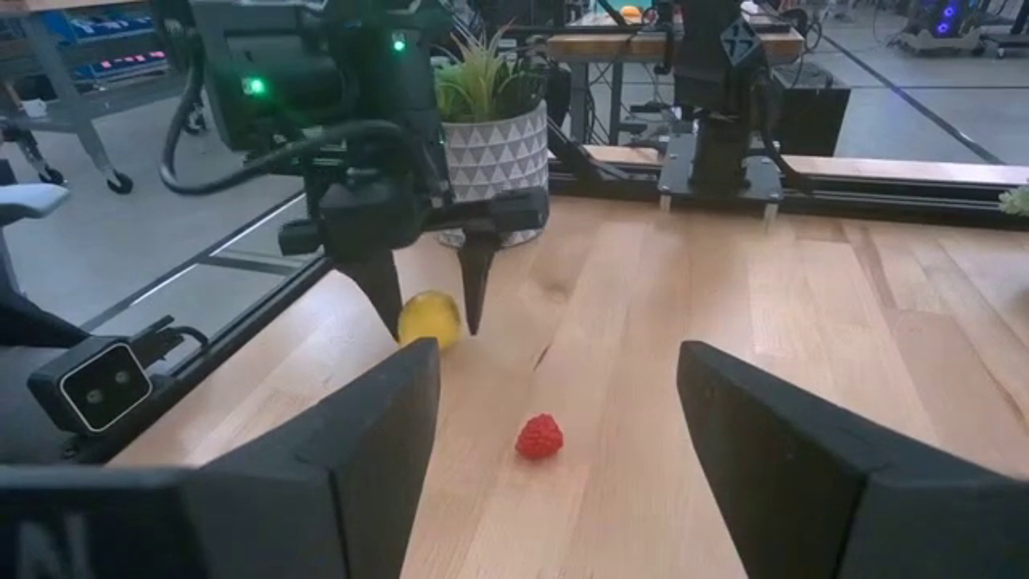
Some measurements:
<question>Estimate the red berry's real width, not how big it looks in the image. Reply in plain English.</question>
<answer>About 2.7cm across.</answer>
<question>Between the lemon at <430, 316> and the red berry, which is further from where the shot was taken? Reply in plain English.</question>
<answer>The lemon is deeper.</answer>
